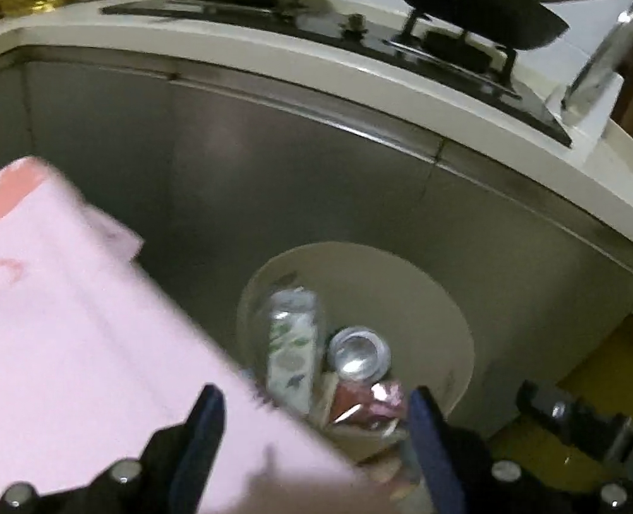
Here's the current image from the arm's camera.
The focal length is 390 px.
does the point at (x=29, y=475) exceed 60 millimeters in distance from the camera yes
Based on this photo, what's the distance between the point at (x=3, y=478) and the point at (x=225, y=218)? approx. 48.3 centimeters
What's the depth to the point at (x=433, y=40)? approx. 55.7 centimeters
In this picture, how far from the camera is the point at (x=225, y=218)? approx. 58.7 centimeters
